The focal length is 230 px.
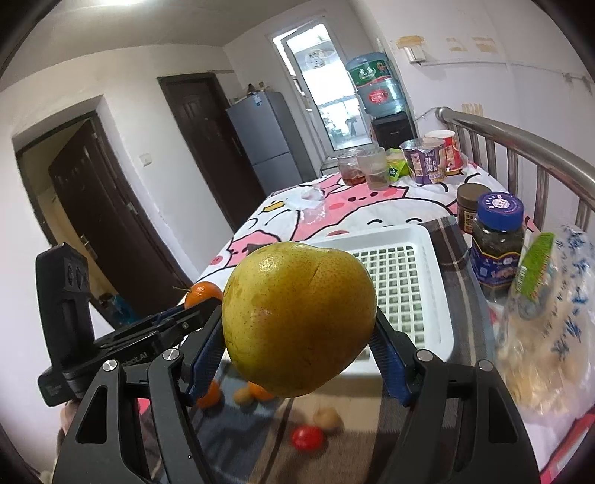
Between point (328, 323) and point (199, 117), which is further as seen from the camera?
point (199, 117)

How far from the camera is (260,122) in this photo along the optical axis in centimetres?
211.3

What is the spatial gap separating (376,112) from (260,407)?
4.436ft

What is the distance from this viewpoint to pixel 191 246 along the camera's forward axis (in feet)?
5.665

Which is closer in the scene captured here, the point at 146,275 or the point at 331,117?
the point at 146,275

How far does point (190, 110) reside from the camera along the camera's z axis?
1753 millimetres

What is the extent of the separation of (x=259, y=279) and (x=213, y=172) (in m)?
2.198

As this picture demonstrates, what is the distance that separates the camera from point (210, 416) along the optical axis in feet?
0.744

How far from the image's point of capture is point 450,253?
0.299 metres

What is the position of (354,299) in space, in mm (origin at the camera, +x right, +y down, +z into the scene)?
(22, 19, 81)

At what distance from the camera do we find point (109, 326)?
1020 mm

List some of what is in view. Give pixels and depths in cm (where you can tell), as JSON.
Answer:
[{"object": "mandarin", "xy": [202, 292], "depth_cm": 18.4}, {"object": "bagged food pack", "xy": [550, 316]}, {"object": "large yellow-green pear", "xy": [299, 318], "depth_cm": 7.4}, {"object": "red tomato", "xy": [306, 437], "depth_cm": 15.8}]

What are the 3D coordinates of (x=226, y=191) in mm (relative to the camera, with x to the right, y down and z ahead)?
(-686, -570, 2157)

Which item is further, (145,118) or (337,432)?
(145,118)

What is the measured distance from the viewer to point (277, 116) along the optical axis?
2102 mm

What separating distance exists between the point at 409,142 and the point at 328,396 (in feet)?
2.079

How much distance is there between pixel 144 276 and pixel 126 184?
842 mm

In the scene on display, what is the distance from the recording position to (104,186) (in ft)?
4.304
